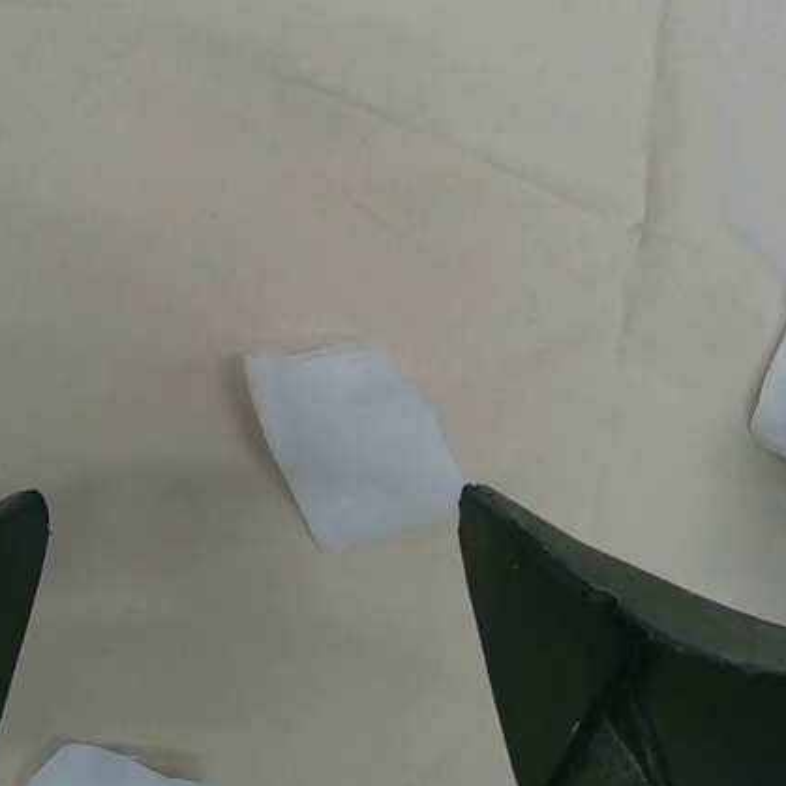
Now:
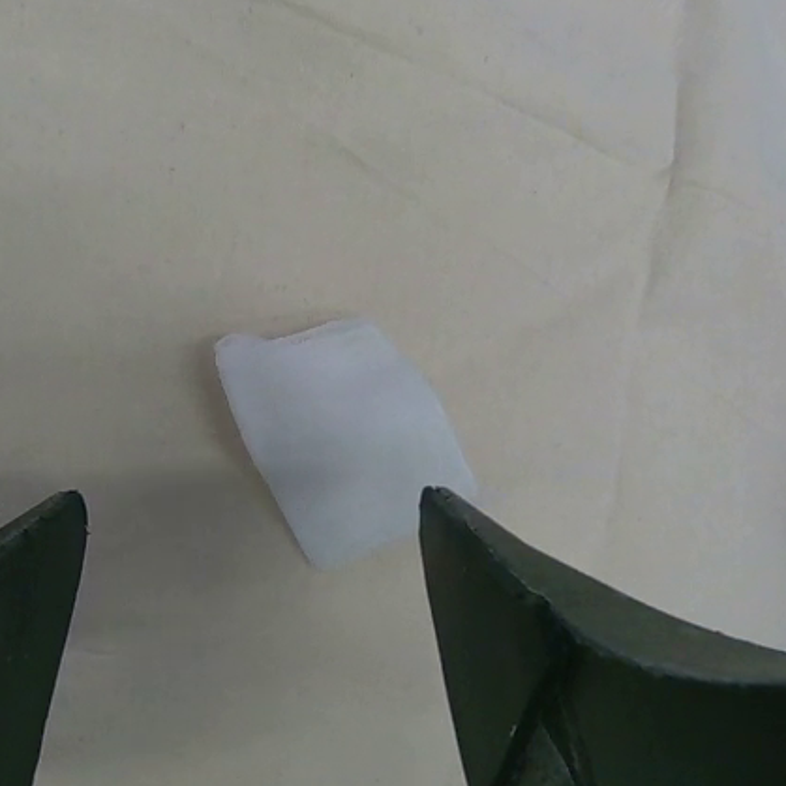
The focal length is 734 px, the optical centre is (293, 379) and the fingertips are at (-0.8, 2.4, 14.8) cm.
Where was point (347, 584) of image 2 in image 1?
[353, 566]
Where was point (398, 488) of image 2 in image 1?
[400, 486]
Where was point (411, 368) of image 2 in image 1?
[411, 387]
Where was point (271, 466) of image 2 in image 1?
[288, 462]
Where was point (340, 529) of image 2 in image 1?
[348, 519]
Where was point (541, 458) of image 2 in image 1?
[527, 471]
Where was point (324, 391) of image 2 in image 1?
[336, 401]
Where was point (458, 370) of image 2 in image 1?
[453, 390]
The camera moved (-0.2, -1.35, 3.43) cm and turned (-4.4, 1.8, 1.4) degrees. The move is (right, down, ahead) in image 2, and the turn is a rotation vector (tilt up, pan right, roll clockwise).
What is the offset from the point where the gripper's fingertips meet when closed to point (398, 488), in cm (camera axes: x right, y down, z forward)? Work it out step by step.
Match in image 1: (400, 486)
Lens distortion: small
Corrected for the turn = (400, 486) rotated by (4.4, -1.8, -1.4) degrees = (378, 426)
Shift in y = 426 − 488 = -62 px
Pixels from centre = 426 − 379 = 47 px
Depth = (focal length × move down − pixels from centre × move ahead) ÷ shift = (734 × (-1.35) − 47 × 3.43) ÷ (-62) = (-990.9 − 161.21) ÷ (-62) = -1152.11 ÷ (-62) = 18.6 cm
Right of the camera = (x − centre x) × depth ÷ focal length = (398 − 293) × 18.6 ÷ 734 = 2.7 cm
Down from the camera = (y − centre y) × depth ÷ focal length = (488 − 379) × 18.6 ÷ 734 = 2.8 cm
Offset = (right, down, depth) − fingertips = (2.7, 2.8, 18.6) − (-0.8, 2.4, 14.8) = (3.5, 0.4, 3.8) cm
Would closing now pinch that exact spot? no
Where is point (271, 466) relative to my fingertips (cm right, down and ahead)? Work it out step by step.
Match in image 1: (288, 462)
Lens distortion: small
Corrected for the turn = (288, 462) rotated by (4.4, -1.8, -1.4) degrees = (266, 406)
Shift in y = 406 − 466 = -60 px
Pixels from centre = 406 − 379 = 27 px
Depth = (focal length × move down − pixels from centre × move ahead) ÷ shift = (734 × (-1.35) − 27 × 3.43) ÷ (-60) = (-990.9 − 92.61) ÷ (-60) = -1083.51 ÷ (-60) = 18.1 cm
Right of the camera = (x − centre x) × depth ÷ focal length = (271 − 293) × 18.1 ÷ 734 = -0.5 cm
Down from the camera = (y − centre y) × depth ÷ focal length = (466 − 379) × 18.1 ÷ 734 = 2.1 cm
Offset = (right, down, depth) − fingertips = (-0.5, 2.1, 18.1) − (-0.8, 2.4, 14.8) = (0.3, -0.3, 3.3) cm
Would closing now pinch that exact spot? no
